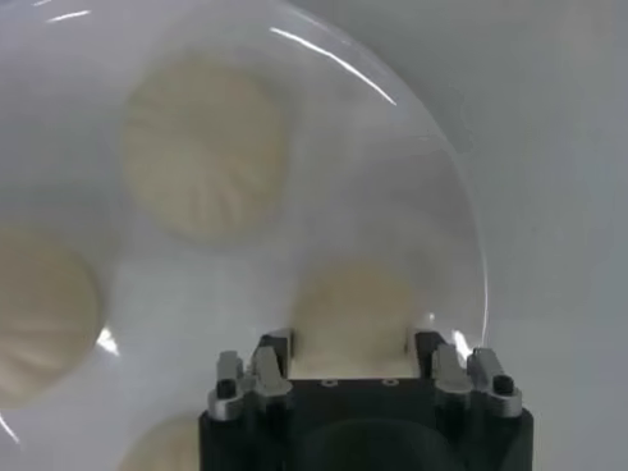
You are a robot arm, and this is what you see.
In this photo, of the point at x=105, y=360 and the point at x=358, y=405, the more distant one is the point at x=105, y=360.
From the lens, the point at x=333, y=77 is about 22 cm away.
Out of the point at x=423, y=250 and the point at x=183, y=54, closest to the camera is the point at x=183, y=54.
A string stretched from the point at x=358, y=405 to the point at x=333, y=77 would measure 16 cm.
